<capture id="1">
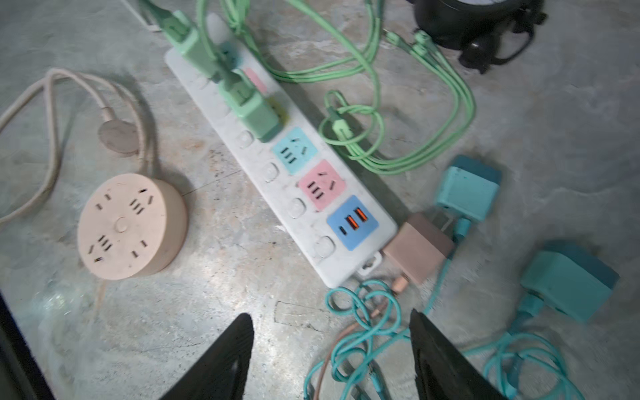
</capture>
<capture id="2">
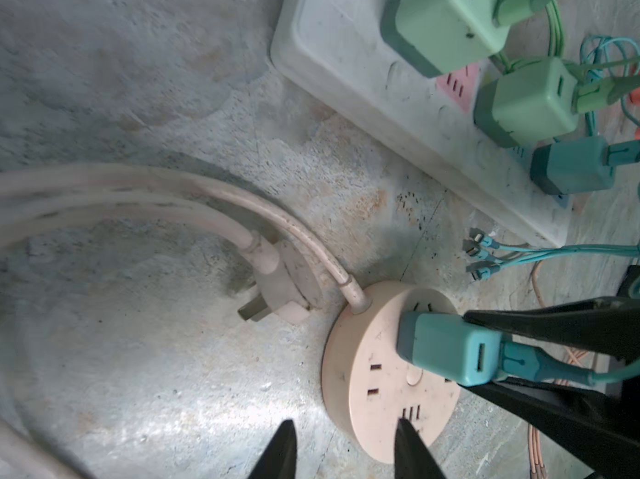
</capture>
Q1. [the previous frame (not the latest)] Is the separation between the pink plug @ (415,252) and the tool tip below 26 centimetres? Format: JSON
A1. {"result": true}

